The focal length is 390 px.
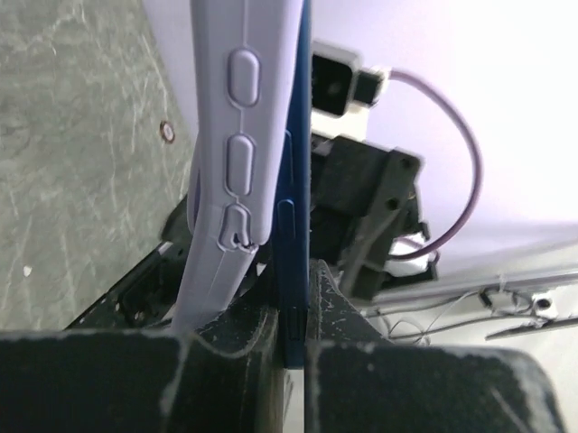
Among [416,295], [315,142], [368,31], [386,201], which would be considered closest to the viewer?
[386,201]

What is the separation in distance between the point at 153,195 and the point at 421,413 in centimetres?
62.6

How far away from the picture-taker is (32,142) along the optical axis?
42.8 centimetres

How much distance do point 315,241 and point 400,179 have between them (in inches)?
2.75

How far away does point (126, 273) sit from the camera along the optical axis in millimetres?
527

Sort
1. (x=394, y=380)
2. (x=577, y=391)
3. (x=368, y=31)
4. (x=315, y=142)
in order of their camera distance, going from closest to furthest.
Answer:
(x=394, y=380)
(x=315, y=142)
(x=368, y=31)
(x=577, y=391)

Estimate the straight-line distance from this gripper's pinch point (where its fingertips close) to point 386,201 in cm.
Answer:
11.4

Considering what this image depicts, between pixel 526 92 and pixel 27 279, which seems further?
pixel 526 92

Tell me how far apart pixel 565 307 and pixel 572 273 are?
0.892ft

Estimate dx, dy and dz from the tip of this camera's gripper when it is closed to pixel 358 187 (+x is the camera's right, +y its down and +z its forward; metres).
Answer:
(0.042, -0.038, 0.109)

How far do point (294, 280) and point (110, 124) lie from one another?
531 mm

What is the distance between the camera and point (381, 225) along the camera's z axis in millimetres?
242

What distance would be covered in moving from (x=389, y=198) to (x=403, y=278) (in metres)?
0.351

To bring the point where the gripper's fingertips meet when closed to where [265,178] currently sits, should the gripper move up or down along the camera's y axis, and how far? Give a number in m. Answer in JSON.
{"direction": "up", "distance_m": 0.027}

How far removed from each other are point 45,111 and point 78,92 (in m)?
0.066

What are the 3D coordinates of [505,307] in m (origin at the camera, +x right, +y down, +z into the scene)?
(0.444, 0.186, 0.764)

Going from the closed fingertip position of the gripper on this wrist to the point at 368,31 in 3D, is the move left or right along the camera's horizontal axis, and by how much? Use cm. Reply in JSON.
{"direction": "right", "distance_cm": 13.5}

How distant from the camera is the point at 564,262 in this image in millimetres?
844

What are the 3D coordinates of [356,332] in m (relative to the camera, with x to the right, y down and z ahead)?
(0.014, 0.024, 0.079)

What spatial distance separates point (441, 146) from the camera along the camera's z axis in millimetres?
744

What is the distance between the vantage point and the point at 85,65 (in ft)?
1.722

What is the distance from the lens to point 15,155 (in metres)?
0.406

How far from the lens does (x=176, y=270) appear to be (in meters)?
0.587

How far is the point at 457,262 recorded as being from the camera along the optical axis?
857mm

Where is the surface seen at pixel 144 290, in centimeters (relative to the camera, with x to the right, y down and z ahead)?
(-19.2, 9.9, 53.7)

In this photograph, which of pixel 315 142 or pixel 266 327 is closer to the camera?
pixel 266 327

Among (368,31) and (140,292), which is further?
(368,31)
